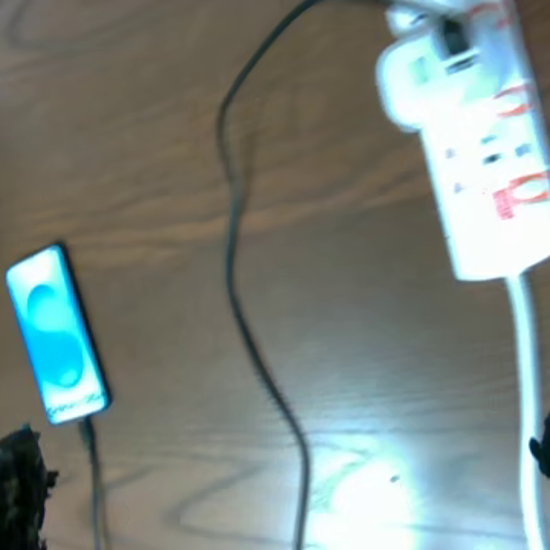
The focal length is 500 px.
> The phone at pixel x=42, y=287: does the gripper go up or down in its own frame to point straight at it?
Go down.
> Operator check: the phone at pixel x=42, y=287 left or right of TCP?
left
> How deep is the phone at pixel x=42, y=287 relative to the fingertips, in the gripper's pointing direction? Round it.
Something like 0.34 metres.
